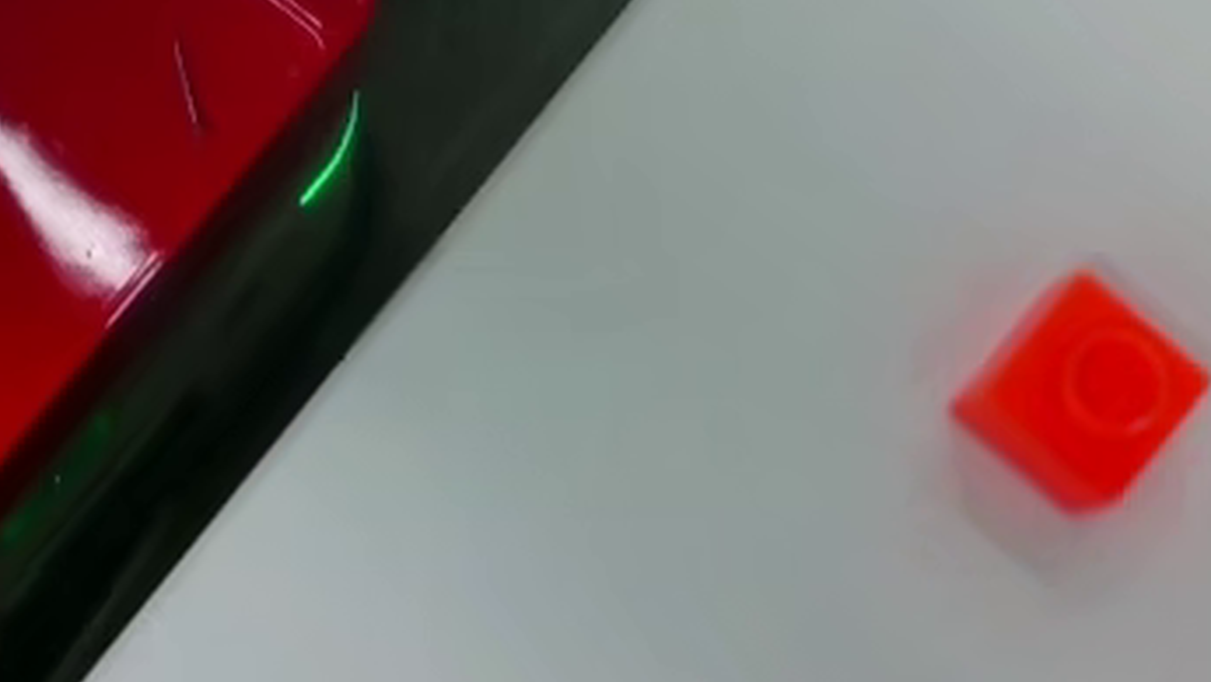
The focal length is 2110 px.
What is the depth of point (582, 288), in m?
0.19
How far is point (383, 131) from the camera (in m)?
0.90
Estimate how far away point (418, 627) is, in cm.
18.7
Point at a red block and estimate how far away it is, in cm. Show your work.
Location: (1079, 389)
Endpoints: (1019, 472), (1147, 318)
Size in the image = √((1147 − 1019)² + (472 − 318)²) = 200 px
True size ≈ 1.8 cm
Distance = focal length × true size / size in the image = 2110 × 1.8 / 200 = 19.0 cm
